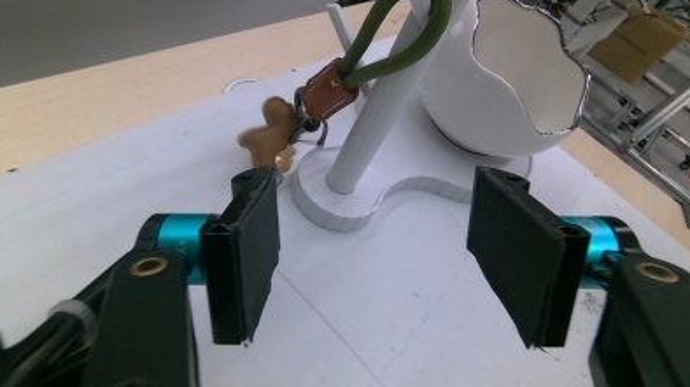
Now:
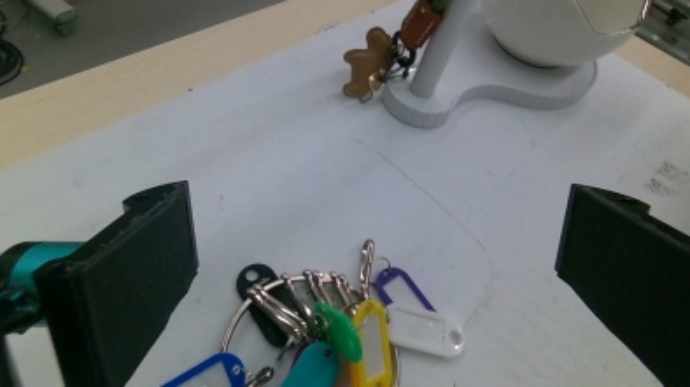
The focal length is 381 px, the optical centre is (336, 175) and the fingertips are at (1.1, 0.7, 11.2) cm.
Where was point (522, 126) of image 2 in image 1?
[455, 226]
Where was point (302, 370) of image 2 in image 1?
out of view
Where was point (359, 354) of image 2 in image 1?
out of view
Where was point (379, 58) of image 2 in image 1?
[284, 134]
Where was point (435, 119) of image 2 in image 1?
[354, 223]
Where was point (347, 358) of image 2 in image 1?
out of view
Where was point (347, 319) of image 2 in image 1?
out of view
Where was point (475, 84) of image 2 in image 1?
[404, 177]
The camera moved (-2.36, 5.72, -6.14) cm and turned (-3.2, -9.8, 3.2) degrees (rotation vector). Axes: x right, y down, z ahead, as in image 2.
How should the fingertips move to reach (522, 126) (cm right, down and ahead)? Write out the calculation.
Match in image 1: (455, 226)
Lens distortion: small
Without the rotation = (455, 226) rotated by (3.2, 9.8, -3.2) degrees = (533, 198)
Parallax in y = 198 - 126 = 72 px
Pixels from centre = 198 - 175 = 23 px
Depth = (focal length × move down - pixels from centre × move ahead) / parallax = (381 × 5.72 - 23 × (-6.14)) / 72 = (2179.32 - (-141.22)) / 72 = 2320.54 / 72 = 32.2 cm
Right of the camera ≈ 15.9 cm
Down from the camera ≈ -4.1 cm
From the fingertips = (right, down, depth) - fingertips = (15.9, -4.1, 32.2) - (1.1, 0.7, 11.2) = (14.8, -4.8, 21.0) cm
Would the fingertips close on that exact spot? no
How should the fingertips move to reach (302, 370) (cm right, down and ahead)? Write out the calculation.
Match in image 1: out of view, so can't triangulate
Depth by eye ≈ 16.8 cm
Right of the camera = (x - centre x) × depth / focal length = (302 - 336) × 16.8 / 381 = -1.5 cm
Down from the camera = (y - centre y) × depth / focal length = (370 - 175) × 16.8 / 381 = 8.6 cm
From the fingertips = (right, down, depth) - fingertips = (-1.5, 8.6, 16.8) - (1.1, 0.7, 11.2) = (-2.6, 7.9, 5.6) cm
Would the fingertips close on that exact spot? no
